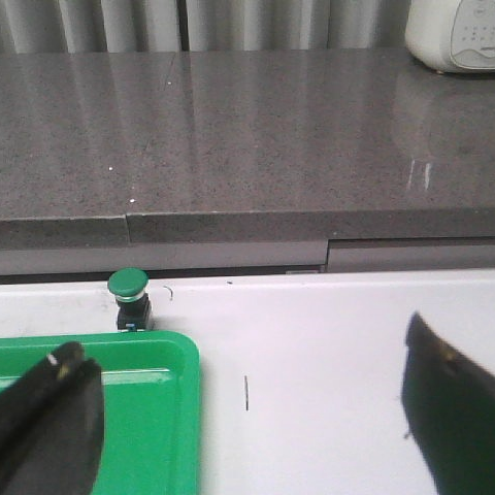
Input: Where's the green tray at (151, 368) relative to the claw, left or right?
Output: left
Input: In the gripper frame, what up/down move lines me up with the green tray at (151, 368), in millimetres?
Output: 222 mm down
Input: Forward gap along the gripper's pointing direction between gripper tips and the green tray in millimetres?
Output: 316 mm
